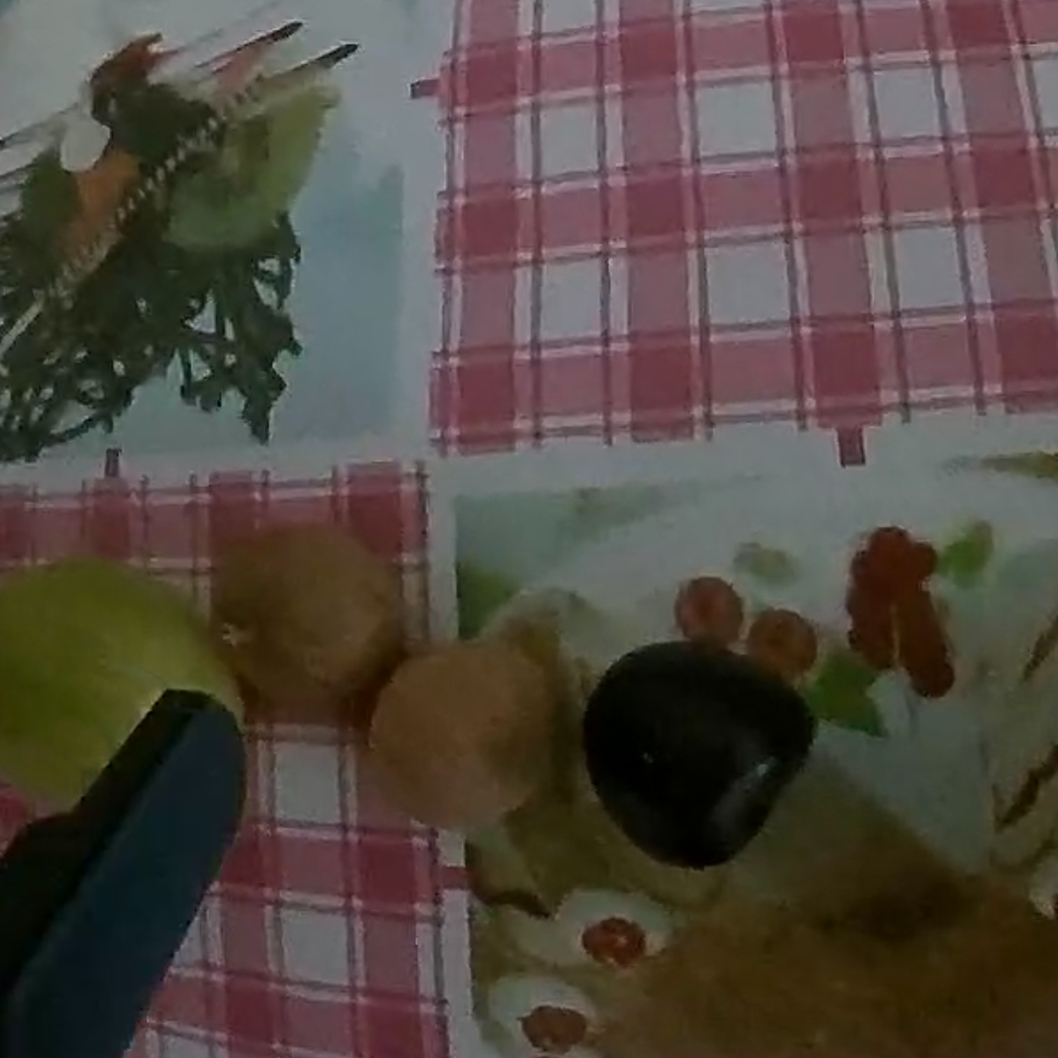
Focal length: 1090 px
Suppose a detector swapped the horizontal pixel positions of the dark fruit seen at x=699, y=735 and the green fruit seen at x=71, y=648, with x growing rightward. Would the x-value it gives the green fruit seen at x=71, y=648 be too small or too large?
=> too large
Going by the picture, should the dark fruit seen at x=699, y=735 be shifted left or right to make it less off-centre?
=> left
